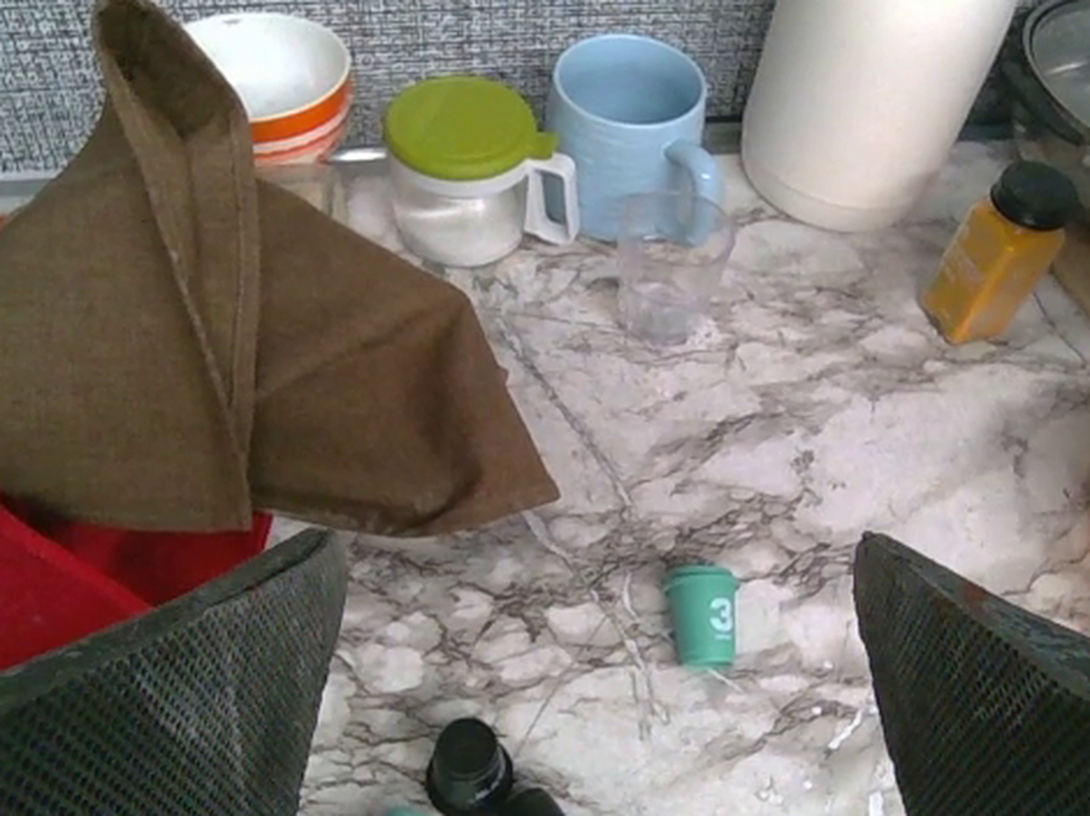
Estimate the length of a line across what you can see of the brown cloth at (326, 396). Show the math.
True span ≈ 26.7 cm
Edge pixels: (14, 217), (522, 509)
Span in the image = √((522 − 14)² + (509 − 217)²) = 586 px
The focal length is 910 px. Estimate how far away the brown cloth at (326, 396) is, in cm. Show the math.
Depth = focal length × true span / span in the image = 910 × 26.7 / 586 = 41.5 cm
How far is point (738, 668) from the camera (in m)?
0.425
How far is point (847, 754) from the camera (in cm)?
40.7
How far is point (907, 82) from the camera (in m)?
0.512
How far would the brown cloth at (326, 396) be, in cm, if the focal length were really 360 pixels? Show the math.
Depth = focal length × true span / span in the image = 360 × 26.7 / 586 = 16.4 cm
